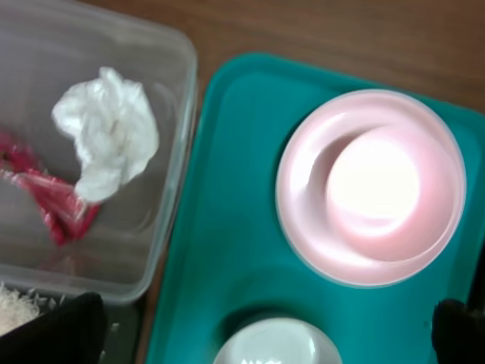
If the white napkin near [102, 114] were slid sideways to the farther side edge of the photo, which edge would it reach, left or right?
right
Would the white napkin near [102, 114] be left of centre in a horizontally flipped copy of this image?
no
